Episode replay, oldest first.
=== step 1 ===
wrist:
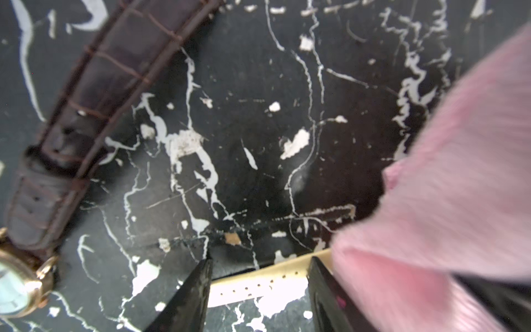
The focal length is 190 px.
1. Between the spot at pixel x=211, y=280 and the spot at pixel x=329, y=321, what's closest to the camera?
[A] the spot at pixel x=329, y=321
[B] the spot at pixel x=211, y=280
[A] the spot at pixel x=329, y=321
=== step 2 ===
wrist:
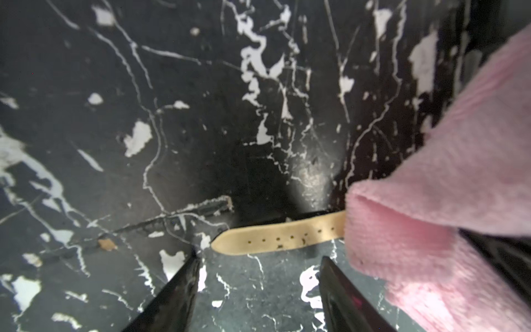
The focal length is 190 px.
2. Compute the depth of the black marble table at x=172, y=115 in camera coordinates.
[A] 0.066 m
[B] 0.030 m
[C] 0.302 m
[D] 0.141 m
[A] 0.066 m
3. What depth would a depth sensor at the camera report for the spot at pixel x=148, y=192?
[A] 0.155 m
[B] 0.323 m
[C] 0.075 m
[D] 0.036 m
[C] 0.075 m
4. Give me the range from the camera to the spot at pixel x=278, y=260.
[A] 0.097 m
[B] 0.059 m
[A] 0.097 m
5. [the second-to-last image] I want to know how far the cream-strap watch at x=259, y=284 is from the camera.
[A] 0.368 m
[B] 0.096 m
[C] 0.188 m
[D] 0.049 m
[B] 0.096 m
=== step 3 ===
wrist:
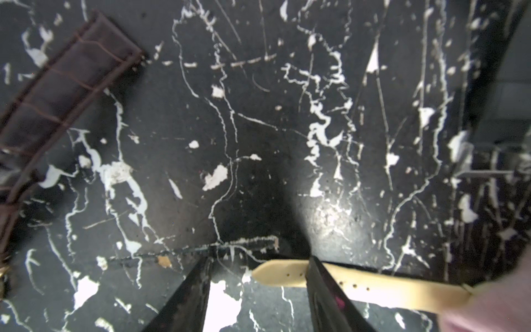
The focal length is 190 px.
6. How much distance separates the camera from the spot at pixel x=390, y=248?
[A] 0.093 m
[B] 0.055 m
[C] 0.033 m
[A] 0.093 m
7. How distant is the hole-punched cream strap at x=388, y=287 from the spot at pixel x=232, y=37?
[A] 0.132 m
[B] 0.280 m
[A] 0.132 m
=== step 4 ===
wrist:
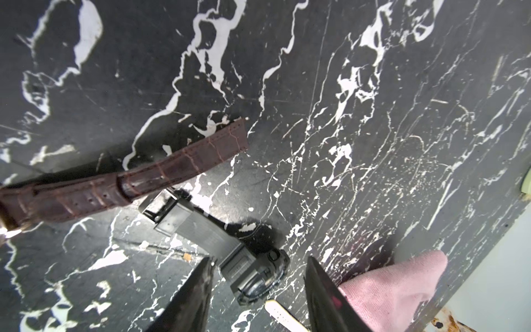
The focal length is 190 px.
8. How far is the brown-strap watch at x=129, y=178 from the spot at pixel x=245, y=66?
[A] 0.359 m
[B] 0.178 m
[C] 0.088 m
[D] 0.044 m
[C] 0.088 m
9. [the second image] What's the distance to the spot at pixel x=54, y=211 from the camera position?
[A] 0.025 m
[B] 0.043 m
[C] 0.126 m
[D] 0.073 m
[D] 0.073 m
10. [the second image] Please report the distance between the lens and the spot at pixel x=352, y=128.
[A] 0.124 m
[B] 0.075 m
[B] 0.075 m
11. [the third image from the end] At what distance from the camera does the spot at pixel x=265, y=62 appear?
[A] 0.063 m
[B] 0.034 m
[A] 0.063 m
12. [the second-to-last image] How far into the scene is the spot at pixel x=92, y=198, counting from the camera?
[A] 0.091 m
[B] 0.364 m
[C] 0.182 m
[A] 0.091 m
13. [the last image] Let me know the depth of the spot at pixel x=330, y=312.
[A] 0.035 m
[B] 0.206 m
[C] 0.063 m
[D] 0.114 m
[C] 0.063 m
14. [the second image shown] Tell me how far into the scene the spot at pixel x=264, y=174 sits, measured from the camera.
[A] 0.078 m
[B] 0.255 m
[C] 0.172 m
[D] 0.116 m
[A] 0.078 m
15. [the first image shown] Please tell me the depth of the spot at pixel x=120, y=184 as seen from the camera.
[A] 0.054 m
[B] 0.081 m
[B] 0.081 m
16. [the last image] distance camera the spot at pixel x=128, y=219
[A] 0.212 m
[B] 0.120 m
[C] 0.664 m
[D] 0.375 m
[B] 0.120 m
